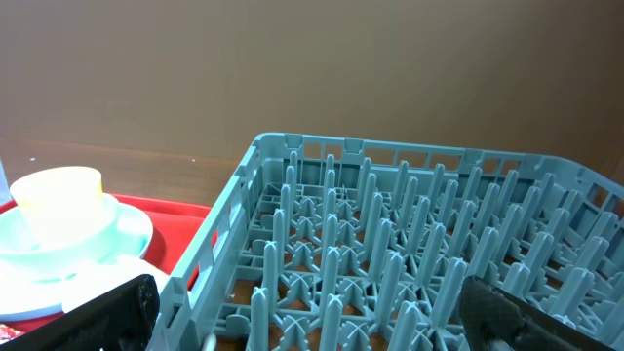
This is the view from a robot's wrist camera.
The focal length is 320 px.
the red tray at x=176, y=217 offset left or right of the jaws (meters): 0.186 to the left
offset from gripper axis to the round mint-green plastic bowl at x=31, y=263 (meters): 0.259 to the left, then 0.126 down
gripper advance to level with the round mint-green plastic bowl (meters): 0.157
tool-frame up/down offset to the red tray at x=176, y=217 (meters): 0.166 down
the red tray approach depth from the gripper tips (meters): 0.302
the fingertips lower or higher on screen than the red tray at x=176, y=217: lower
